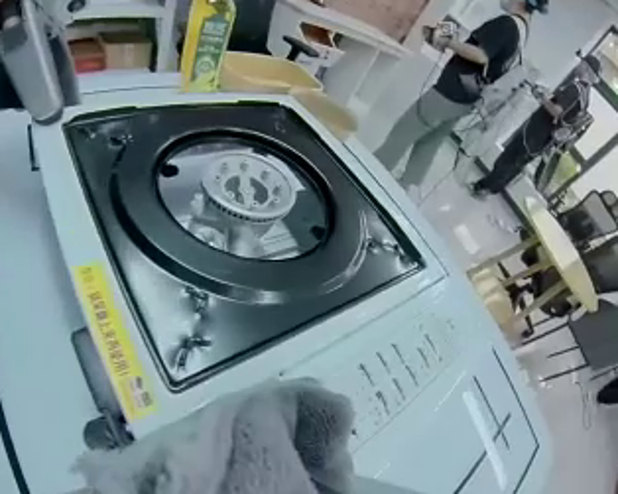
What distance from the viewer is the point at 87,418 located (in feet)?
0.456

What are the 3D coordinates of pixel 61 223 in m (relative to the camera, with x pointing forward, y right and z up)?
(0.132, -0.133, 0.020)

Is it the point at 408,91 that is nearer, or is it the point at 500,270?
the point at 500,270

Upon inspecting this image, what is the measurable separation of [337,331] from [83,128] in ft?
0.757

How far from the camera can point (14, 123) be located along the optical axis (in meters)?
0.263

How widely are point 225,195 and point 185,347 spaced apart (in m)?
0.110

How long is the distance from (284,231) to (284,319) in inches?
2.86

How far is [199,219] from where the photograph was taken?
184mm

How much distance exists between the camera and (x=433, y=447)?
0.839 feet

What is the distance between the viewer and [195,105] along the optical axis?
0.253 meters

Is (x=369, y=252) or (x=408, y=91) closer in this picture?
(x=369, y=252)

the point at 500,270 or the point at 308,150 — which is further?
the point at 500,270

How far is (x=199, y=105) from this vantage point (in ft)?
0.839

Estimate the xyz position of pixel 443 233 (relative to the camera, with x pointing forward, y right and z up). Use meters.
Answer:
(2.425, 1.076, 0.135)

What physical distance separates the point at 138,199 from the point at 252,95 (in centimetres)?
19.9

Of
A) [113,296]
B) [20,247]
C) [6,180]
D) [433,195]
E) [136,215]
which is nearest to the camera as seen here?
[113,296]

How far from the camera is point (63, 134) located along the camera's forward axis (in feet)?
0.565

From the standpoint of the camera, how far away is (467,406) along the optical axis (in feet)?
1.007

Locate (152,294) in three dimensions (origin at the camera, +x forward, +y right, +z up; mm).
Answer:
(133, -77, -21)

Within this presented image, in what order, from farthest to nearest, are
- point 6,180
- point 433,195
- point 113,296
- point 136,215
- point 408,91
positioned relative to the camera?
point 408,91, point 433,195, point 6,180, point 136,215, point 113,296

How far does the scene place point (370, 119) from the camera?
3.152 meters

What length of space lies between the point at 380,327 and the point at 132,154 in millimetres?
200

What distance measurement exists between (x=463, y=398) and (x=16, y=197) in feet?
1.718
